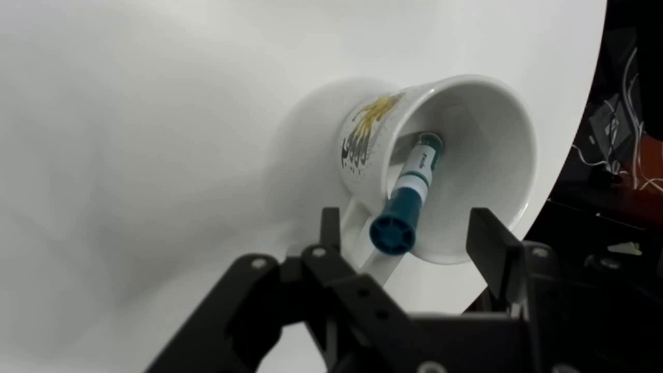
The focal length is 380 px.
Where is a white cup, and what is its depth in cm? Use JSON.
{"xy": [466, 106], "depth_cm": 21.4}
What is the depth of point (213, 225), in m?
0.235
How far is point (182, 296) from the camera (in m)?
0.239
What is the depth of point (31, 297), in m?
0.210
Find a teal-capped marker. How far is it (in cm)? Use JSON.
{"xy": [392, 229], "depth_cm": 14.4}
